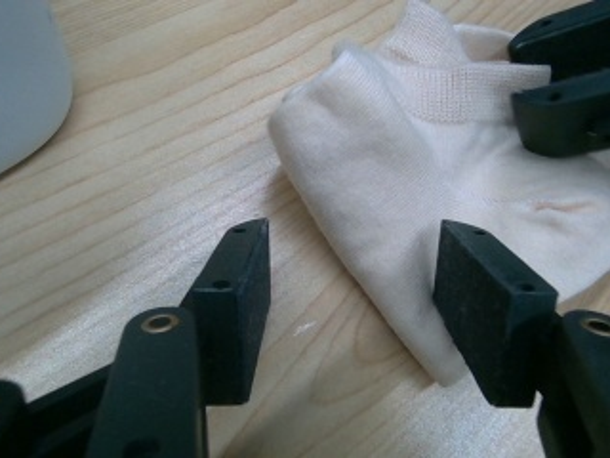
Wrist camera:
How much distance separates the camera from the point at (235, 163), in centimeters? 12.5 cm
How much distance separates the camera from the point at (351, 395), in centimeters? 10.1 cm
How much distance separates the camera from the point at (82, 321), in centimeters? 10.0 cm
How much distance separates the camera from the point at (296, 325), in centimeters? 10.7 cm
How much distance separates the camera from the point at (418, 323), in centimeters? 9.2 cm
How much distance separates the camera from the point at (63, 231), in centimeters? 10.8 cm
